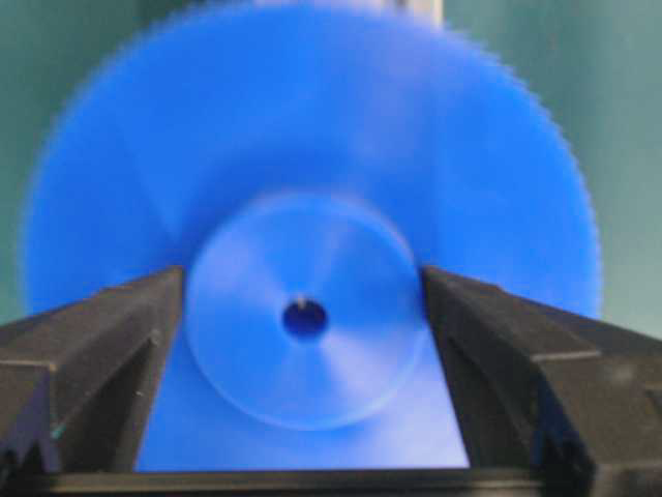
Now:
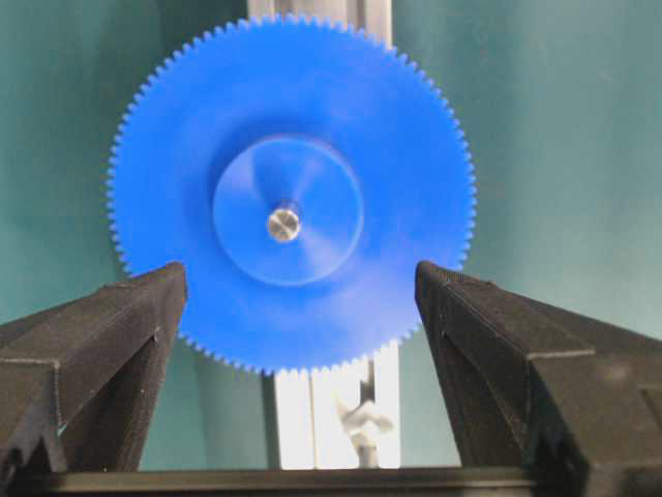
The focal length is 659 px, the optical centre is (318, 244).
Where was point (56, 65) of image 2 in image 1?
[19, 76]
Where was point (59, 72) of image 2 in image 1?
[24, 85]
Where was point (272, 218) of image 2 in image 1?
moved
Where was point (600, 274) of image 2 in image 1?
out of view
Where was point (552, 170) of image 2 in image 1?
[639, 201]
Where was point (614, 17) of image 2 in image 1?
out of view
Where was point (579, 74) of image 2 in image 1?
out of view
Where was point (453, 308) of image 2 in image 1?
on the gripper
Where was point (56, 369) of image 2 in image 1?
on the gripper
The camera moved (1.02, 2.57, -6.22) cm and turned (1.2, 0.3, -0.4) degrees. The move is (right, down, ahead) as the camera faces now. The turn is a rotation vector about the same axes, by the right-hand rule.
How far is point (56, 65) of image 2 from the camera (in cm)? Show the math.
In image 1: (19, 76)
Lens distortion: small
Without the rotation = (19, 76) rotated by (-1.2, -0.3, 0.4) degrees = (18, 88)
Disparity in x = 18 − 56 = -38 px
Pixels from centre = 18 − 318 = -300 px
Depth = (focal length × move right − pixels from centre × move ahead) / disparity = (659 × 1.02 − (-300) × (-6.22)) / (-38) = (672.18 − 1866) / (-38) = -1193.82 / (-38) = 31.4 cm
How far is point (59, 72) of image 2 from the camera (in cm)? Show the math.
In image 1: (24, 85)
Lens distortion: small
Without the rotation = (24, 85) rotated by (-1.2, -0.3, 0.4) degrees = (22, 97)
Disparity in x = 22 − 59 = -37 px
Pixels from centre = 22 − 318 = -296 px
Depth = (focal length × move right − pixels from centre × move ahead) / disparity = (659 × 1.02 − (-296) × (-6.22)) / (-37) = (672.18 − 1841.12) / (-37) = -1168.94 / (-37) = 31.6 cm
